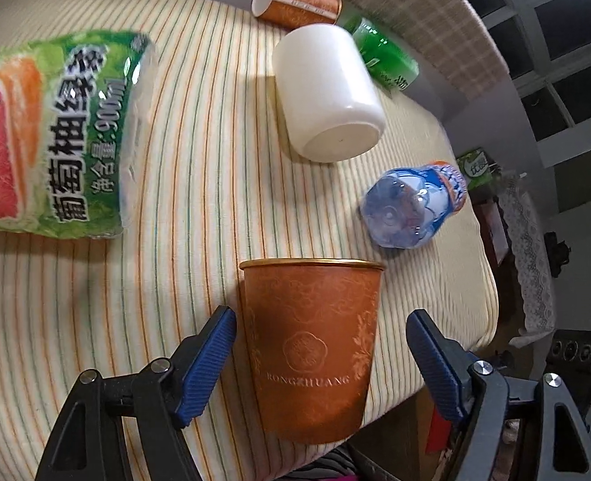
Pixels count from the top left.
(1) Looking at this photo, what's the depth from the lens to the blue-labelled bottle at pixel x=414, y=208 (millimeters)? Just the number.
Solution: 179
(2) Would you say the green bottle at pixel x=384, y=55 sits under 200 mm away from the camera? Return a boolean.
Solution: False
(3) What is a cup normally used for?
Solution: A cup is normally used for holding a drink.
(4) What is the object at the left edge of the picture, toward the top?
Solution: It is a green package with Chinese writing and pictures of pink and orange fruit on it.
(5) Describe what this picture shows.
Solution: Two dark gripper fingers reach toward an orange-brown cup on a striped tablecloth, with a white cup, a clear bottle with a blue label, a green drink package and other items around it.
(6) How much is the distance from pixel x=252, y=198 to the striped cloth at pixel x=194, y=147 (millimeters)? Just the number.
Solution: 49
